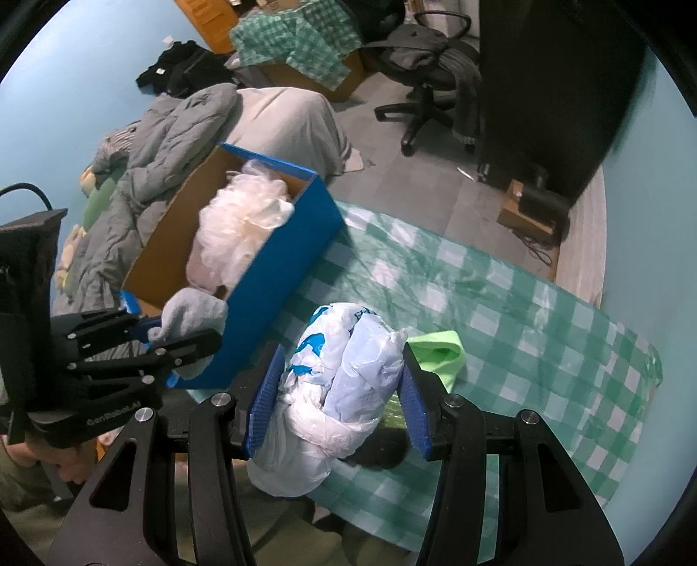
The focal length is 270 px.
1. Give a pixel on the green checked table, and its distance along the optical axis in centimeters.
[523, 314], 26.5 centimetres
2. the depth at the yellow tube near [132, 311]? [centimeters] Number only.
yellow tube not found
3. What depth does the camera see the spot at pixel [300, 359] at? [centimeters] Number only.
10.4
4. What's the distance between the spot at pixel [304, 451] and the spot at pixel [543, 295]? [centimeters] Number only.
32.2
